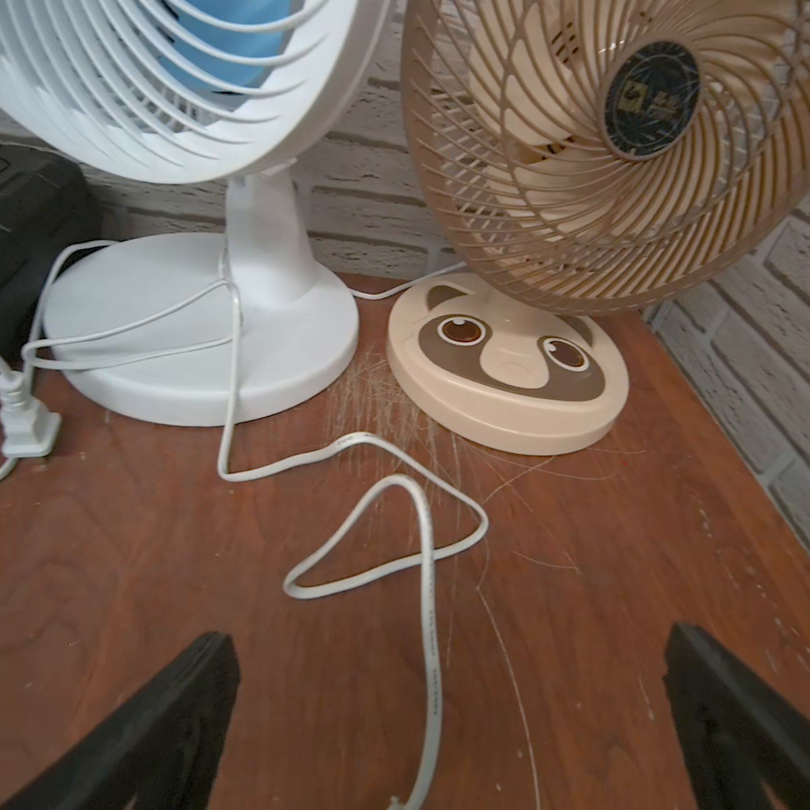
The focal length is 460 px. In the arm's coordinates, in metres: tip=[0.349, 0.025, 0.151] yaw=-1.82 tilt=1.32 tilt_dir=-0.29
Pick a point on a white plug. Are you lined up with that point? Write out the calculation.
White plug: at (32, 423)
Going straight down, the gripper lands at: (401, 803)
Error right in the image ≈ -0.209 m
Error up in the image ≈ 0.129 m
Image right, in the arm's axes = (cos(yaw), sin(yaw)) = (cos(-1.82), sin(-1.82)) = (-0.247, -0.969)
Image up, in the arm's axes = (-sin(yaw), cos(yaw)) = (0.969, -0.247)
Move = error right · image right + error up · image up = -0.209 · (-0.247, -0.969) + 0.129 · (0.969, -0.247) = (0.177, 0.171) m
Target = tip + move = (0.349, 0.025) + (0.177, 0.171) = (0.526, 0.196) m
Distance to move = √(0.177² + 0.171²) = 0.246 m
Lined up (within 0.02 m)? 0.246 ≥ 0.02, so no
